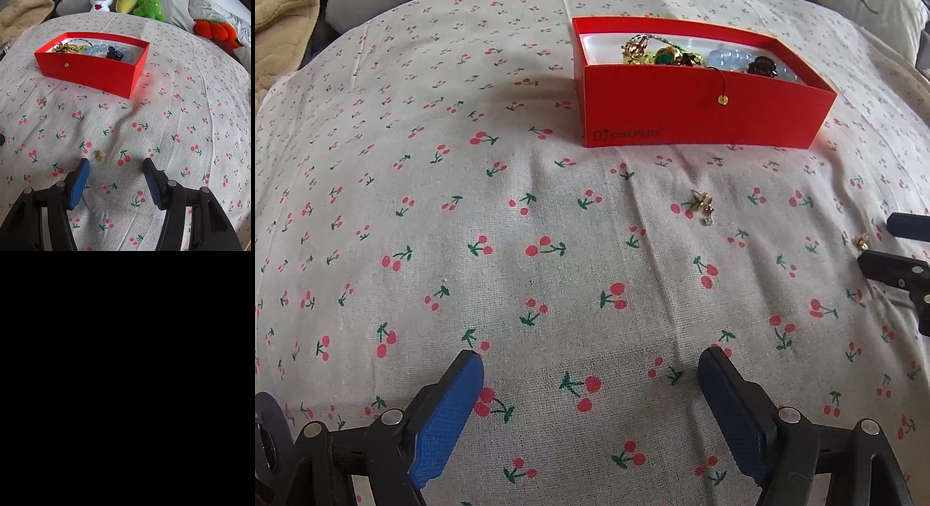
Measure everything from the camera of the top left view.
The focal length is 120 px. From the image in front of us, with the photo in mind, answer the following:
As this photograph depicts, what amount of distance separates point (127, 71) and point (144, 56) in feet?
0.182

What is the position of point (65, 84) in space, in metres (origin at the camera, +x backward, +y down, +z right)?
(-0.167, -0.068, -0.096)

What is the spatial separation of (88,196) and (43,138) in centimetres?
8.9

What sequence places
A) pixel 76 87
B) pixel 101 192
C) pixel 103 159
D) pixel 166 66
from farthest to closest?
pixel 166 66 → pixel 76 87 → pixel 103 159 → pixel 101 192

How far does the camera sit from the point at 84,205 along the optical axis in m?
0.084

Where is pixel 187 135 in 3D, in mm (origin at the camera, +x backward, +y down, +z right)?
(-137, 13, 79)

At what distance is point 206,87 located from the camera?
0.642ft

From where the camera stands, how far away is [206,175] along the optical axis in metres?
0.115

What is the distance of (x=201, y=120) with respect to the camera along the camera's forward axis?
0.498ft

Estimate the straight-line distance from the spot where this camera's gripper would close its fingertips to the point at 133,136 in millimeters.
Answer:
34

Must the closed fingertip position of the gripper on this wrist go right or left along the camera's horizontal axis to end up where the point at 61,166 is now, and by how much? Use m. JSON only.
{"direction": "left", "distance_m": 0.059}

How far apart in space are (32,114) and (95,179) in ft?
0.432

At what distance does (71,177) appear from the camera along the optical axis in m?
0.079

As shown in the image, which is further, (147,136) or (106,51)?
(106,51)

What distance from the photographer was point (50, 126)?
0.130m

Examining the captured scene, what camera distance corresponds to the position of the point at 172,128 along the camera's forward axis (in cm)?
14.1

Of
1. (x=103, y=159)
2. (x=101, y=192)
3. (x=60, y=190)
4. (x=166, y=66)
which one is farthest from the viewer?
(x=166, y=66)

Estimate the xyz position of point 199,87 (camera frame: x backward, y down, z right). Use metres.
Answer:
(-0.196, -0.077, 0.149)

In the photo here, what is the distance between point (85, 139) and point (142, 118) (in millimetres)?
71

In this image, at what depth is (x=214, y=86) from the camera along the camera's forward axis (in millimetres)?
207

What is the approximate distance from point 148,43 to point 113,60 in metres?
0.089

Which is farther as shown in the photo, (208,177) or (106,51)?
(106,51)

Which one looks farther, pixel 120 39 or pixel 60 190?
pixel 120 39

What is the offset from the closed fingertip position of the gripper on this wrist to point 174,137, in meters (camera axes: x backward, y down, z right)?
(-0.007, -0.028, 0.066)

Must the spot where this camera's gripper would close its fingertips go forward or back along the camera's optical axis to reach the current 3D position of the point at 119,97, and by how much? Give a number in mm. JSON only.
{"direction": "forward", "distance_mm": 35}

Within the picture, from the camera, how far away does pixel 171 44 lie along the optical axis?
0.916ft

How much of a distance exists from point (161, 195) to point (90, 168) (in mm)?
73
